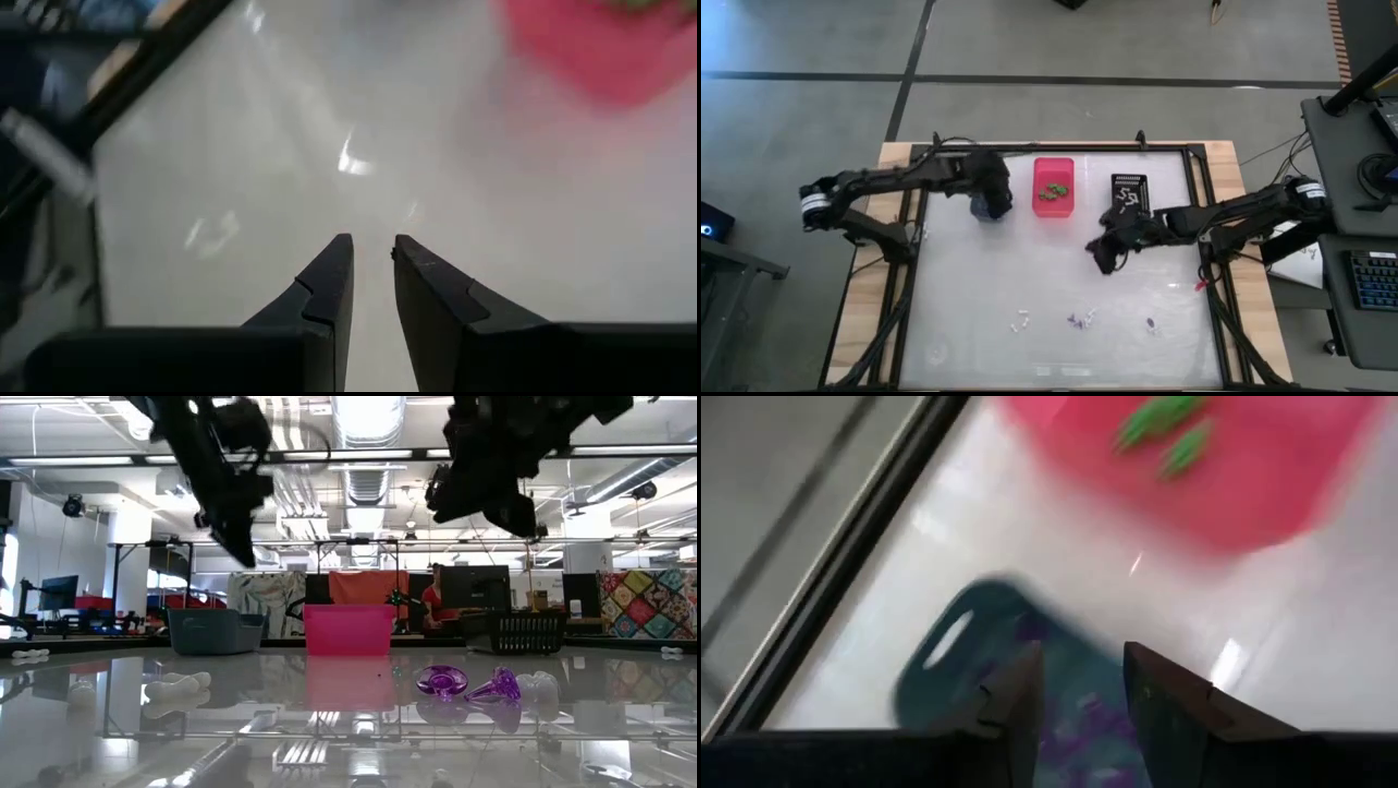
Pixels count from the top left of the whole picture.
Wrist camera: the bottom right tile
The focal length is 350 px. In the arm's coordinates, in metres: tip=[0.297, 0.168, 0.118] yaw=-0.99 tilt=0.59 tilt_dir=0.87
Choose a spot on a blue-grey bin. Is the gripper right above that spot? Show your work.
Blue-grey bin: pixel (957, 641)
Spot straight below the gripper: (1105, 665)
Gap right in the image ~ -0.085 m
Gap up in the image ~ 0.014 m
Image right, in the arm's axes = (cos(yaw), sin(yaw)) = (cos(-0.99), sin(-0.99)) = (0.549, -0.836)
Image up, in the arm's axes = (-sin(yaw), cos(yaw)) = (0.836, 0.549)
Move = gap right * image right + gap up * image up = -0.085 * (0.549, -0.836) + 0.014 * (0.836, 0.549) = (-0.035, 0.079) m
Target = tip + move = (0.297, 0.168) + (-0.035, 0.079) = (0.262, 0.247) m
Length of the move = sqrt((-0.035)**2 + 0.079**2) = 0.086 m
Lined up (within 0.02 m)? 0.086 >= 0.02, so no
